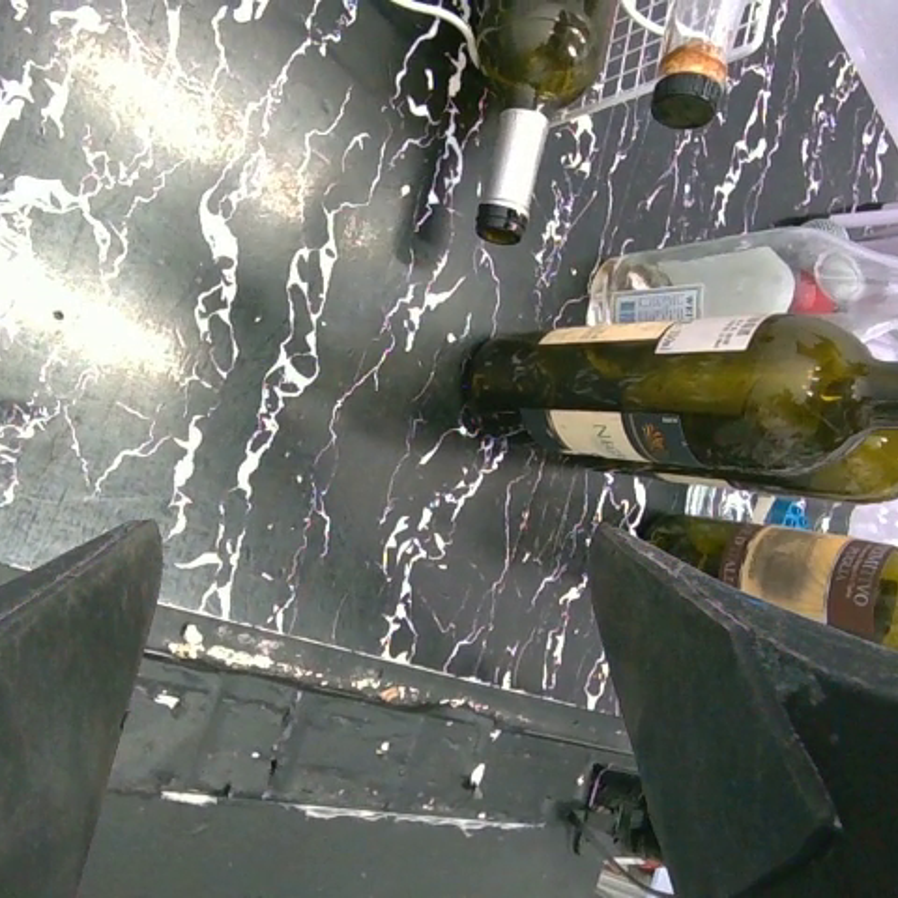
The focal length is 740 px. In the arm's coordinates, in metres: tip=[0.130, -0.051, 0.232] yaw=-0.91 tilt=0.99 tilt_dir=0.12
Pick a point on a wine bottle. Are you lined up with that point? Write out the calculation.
Wine bottle: pixel (764, 393)
Where the gripper would land if lowered straight down: (68, 465)
Error right in the picture ≈ 0.236 m
Error up in the picture ≈ 0.035 m
Picture right, in the arm's axes = (cos(yaw), sin(yaw)) = (cos(-0.91), sin(-0.91)) = (0.614, -0.790)
Picture up, in the arm's axes = (-sin(yaw), cos(yaw)) = (0.790, 0.614)
Move = error right × picture right + error up × picture up = 0.236 × (0.614, -0.790) + 0.035 × (0.790, 0.614) = (0.173, -0.165) m
Goal = tip + move = (0.130, -0.051) + (0.173, -0.165) = (0.303, -0.216) m
Length of the move = √(0.173² + (-0.165)²) = 0.239 m
Lined up (within 0.02 m)? 0.239 ≥ 0.02, so no
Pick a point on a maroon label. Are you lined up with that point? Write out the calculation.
Maroon label: pixel (859, 562)
Where the gripper would land if lowered straight down: (68, 465)
Error right in the picture ≈ 0.436 m
Error up in the picture ≈ -0.070 m
Picture right, in the arm's axes = (cos(yaw), sin(yaw)) = (cos(-0.91), sin(-0.91)) = (0.614, -0.790)
Picture up, in the arm's axes = (-sin(yaw), cos(yaw)) = (0.790, 0.614)
Move = error right × picture right + error up × picture up = 0.436 × (0.614, -0.790) + (-0.070) × (0.790, 0.614) = (0.212, -0.387) m
Goal = tip + move = (0.130, -0.051) + (0.212, -0.387) = (0.342, -0.438) m
Length of the move = √(0.212² + (-0.387)²) = 0.441 m
Lined up (within 0.02 m)? 0.441 ≥ 0.02, so no
